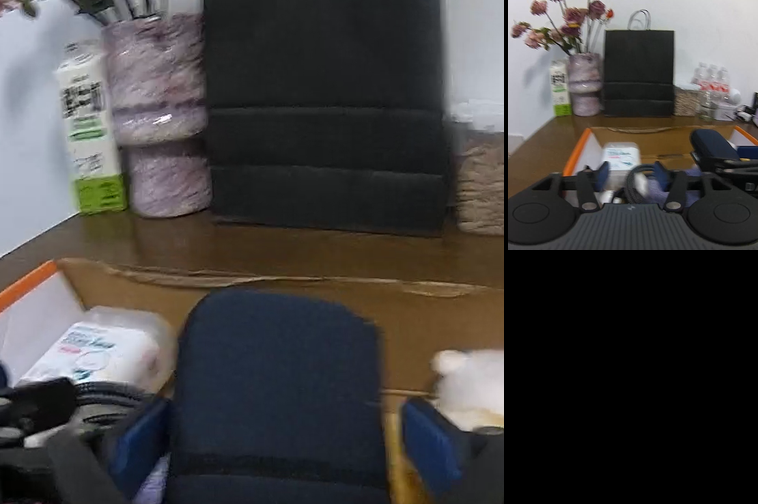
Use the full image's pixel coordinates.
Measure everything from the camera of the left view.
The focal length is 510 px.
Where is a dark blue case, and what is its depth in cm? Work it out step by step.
Position in the image: (276, 406)
Endpoints: (170, 414), (383, 423)
Size in the image = √((383 − 170)² + (423 − 414)²) = 213 px
Actual size ≈ 5.5 cm
Distance from the camera = focal length × actual size ÷ size in the image = 510 × 5.5 ÷ 213 = 13.2 cm
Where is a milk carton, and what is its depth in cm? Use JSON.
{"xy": [89, 134], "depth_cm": 59.9}
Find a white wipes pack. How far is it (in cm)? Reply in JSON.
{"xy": [96, 352], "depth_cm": 25.9}
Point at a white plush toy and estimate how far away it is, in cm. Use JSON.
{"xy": [497, 386], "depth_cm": 20.1}
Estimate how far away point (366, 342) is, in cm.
14.3
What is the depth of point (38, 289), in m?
0.290
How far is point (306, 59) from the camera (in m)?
0.464
